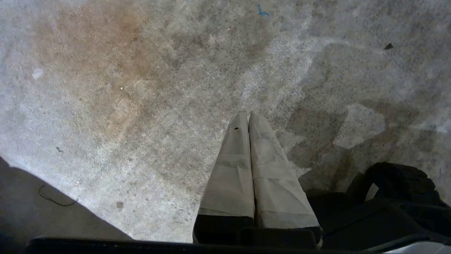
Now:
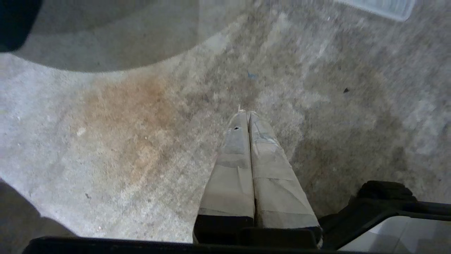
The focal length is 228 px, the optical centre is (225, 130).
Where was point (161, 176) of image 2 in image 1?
[143, 135]
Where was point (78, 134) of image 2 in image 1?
[34, 76]
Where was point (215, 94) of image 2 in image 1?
[212, 36]
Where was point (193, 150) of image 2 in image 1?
[181, 108]
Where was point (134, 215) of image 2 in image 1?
[114, 173]
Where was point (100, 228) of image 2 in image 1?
[79, 182]
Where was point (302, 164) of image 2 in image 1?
[311, 135]
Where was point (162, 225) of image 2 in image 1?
[146, 185]
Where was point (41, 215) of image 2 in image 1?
[10, 165]
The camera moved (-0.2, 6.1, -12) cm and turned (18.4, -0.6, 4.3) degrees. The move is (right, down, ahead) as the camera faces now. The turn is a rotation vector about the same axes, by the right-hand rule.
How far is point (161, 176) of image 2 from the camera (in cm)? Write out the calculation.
In image 1: (143, 135)
Lens distortion: small
With the camera's turn undone = (143, 135) rotated by (-18.4, 0.6, -4.3) degrees = (144, 218)
Parallax in y = 218 − 176 = 42 px
Pixels from centre = 218 − 130 = 88 px
Depth = (focal length × move down − pixels from centre × move ahead) / parallax = (228 × 6.1 − 88 × (-12)) / 42 = (1390.8 − (-1056)) / 42 = 2446.8 / 42 = 58.3 cm
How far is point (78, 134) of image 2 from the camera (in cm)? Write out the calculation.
In image 1: (34, 76)
Lens distortion: small
With the camera's turn undone = (34, 76) rotated by (-18.4, 0.6, -4.3) degrees = (40, 164)
Parallax in x = 40 − 78 = -38 px
Pixels from centre = 40 − 225 = -185 px
Depth = (focal length × move right − pixels from centre × move ahead) / parallax = (228 × (-0.2) − (-185) × (-12)) / (-38) = (-45.6 − 2220) / (-38) = -2265.6 / (-38) = 59.6 cm
